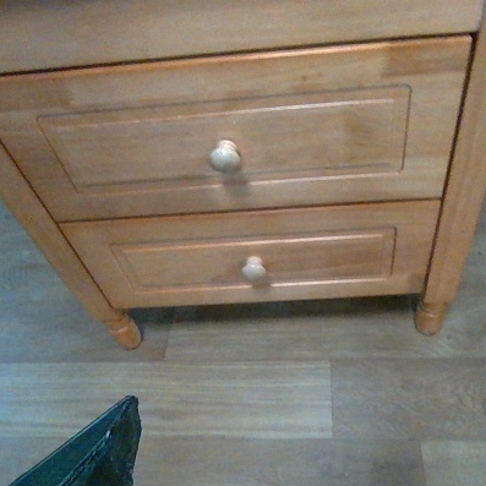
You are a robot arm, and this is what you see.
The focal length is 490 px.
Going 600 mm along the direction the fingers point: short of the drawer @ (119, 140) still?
no
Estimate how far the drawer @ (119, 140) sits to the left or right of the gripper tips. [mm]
left by 149
